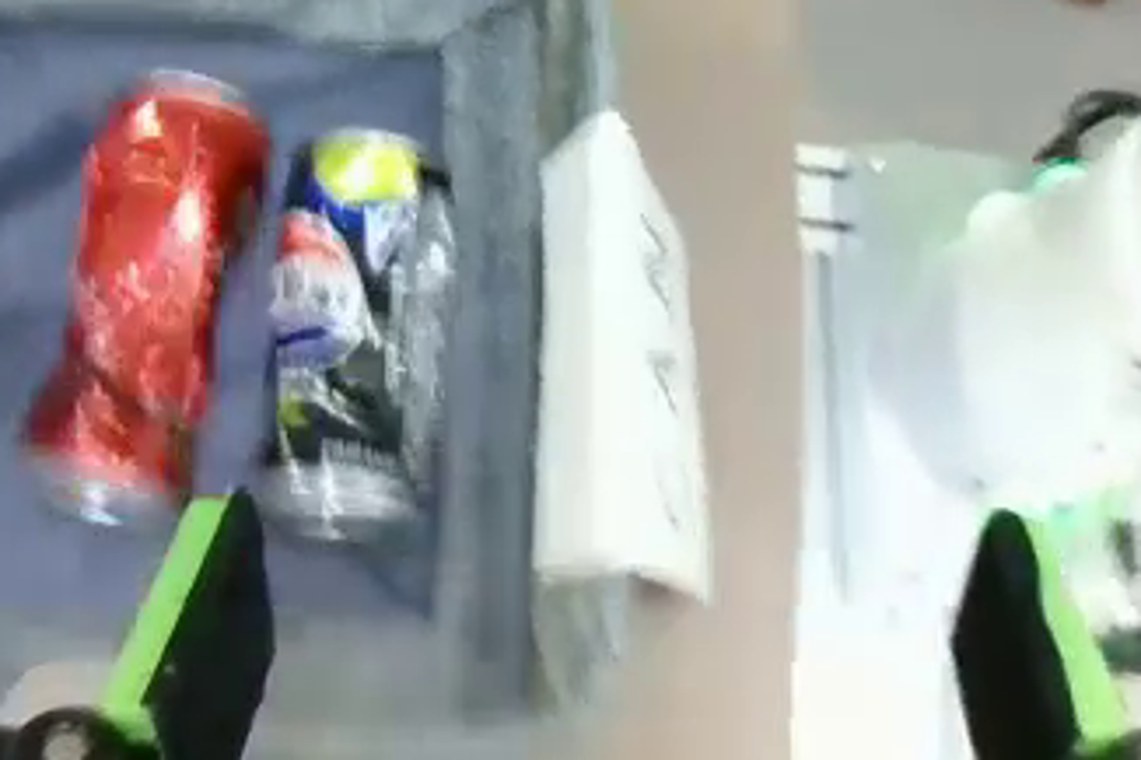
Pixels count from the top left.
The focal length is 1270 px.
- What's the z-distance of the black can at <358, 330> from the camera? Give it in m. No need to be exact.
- ~0.37 metres
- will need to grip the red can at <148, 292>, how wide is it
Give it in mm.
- ~44 millimetres
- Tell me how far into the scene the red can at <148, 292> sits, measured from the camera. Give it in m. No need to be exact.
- ~0.35 metres
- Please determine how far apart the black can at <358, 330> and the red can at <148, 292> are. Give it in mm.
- ~62 millimetres
